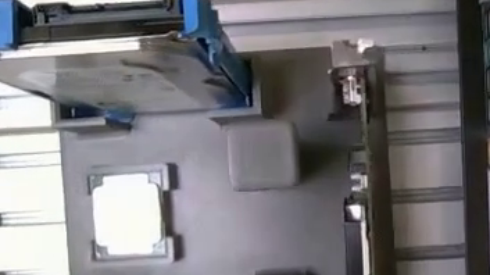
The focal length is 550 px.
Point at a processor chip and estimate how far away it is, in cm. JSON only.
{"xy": [131, 217], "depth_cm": 34.9}
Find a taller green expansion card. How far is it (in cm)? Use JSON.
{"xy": [362, 214], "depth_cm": 29.0}
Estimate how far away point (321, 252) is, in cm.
36.1
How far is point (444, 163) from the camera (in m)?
0.371
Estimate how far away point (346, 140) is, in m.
0.360
